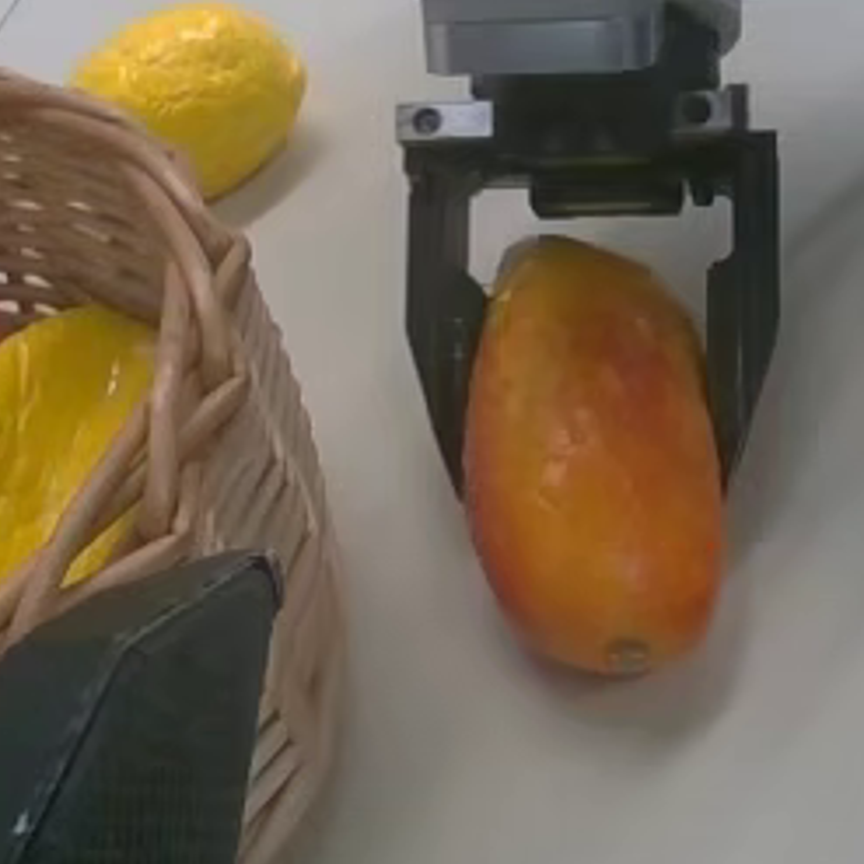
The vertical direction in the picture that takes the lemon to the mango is down.
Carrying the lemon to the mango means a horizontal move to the right in the frame.
